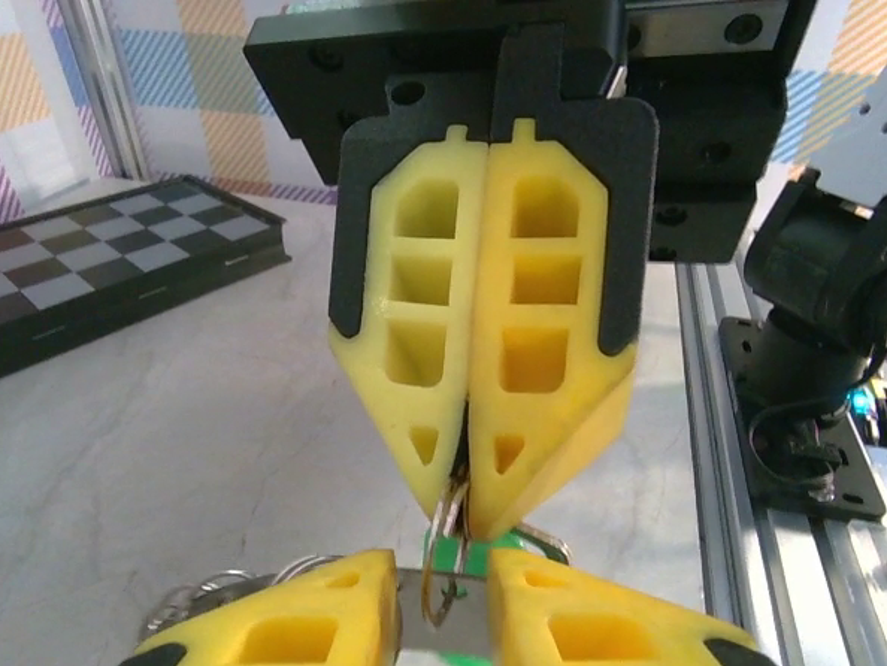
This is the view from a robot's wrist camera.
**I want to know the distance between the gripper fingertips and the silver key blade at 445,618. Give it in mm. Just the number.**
11

